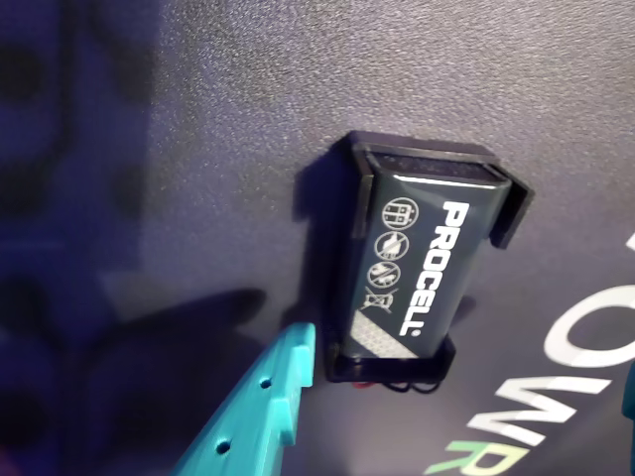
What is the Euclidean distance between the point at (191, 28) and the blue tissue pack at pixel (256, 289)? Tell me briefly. The camera can't see the blue tissue pack from here.
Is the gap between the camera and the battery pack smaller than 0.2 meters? yes
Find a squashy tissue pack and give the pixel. I don't see a squashy tissue pack.
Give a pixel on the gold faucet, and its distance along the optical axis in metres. No gold faucet in view, so I can't say.
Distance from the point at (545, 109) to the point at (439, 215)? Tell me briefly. Estimated: 0.049 meters.
